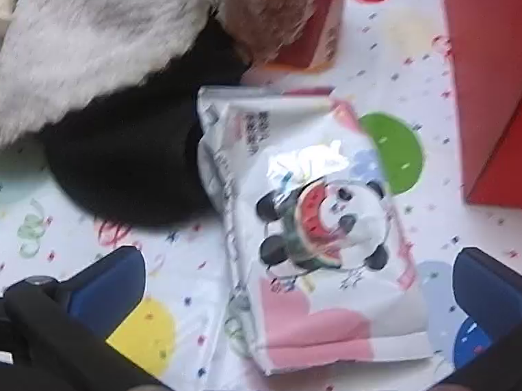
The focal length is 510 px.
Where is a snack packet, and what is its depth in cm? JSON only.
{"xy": [325, 283], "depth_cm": 18.9}
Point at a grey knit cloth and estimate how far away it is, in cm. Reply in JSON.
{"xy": [105, 14], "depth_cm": 25.5}
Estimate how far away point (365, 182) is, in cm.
21.4
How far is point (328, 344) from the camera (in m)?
0.178
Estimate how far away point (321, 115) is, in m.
0.233
